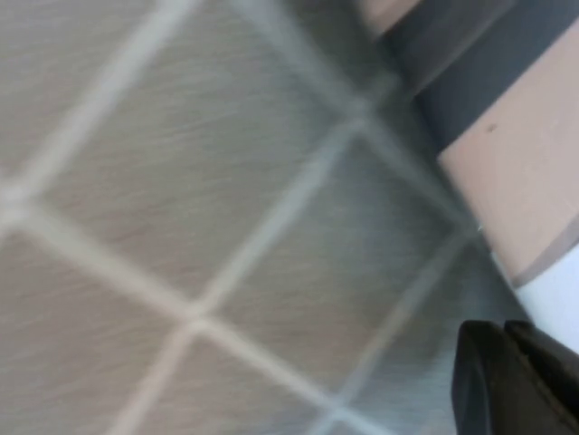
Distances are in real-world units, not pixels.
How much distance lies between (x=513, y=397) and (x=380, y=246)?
6.8cm

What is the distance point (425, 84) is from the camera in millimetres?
142

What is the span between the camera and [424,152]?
14.5 centimetres

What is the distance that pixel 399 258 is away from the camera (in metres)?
0.148

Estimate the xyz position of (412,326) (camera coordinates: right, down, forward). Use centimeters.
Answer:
(3.5, 2.9, 15.4)

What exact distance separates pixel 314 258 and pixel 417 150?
0.130 feet

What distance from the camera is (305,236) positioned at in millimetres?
137

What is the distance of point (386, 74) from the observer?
0.450 feet

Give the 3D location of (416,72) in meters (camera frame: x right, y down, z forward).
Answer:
(0.033, -0.039, 0.140)

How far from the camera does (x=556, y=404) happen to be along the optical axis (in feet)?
0.260

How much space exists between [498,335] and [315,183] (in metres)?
0.056

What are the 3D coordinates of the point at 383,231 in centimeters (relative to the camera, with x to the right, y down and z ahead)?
(2.6, 0.2, 14.5)

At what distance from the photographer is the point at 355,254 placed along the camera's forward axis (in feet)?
0.469

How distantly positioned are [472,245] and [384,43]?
0.203 feet

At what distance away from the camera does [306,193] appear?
0.135m

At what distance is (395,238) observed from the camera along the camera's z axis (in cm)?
14.7

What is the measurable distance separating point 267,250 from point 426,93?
0.191 ft
